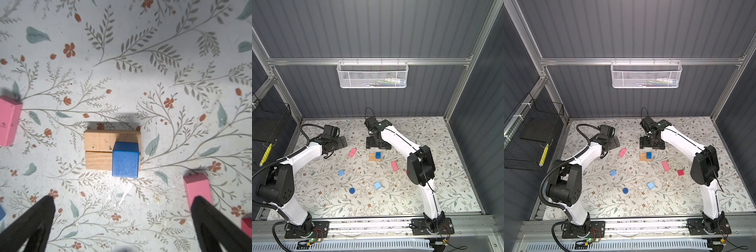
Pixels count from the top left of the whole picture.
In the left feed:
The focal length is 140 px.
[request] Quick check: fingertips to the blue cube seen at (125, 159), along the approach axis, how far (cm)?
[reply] Approx. 6.1 centimeters.
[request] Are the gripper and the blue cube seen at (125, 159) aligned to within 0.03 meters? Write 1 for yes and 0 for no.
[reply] 1
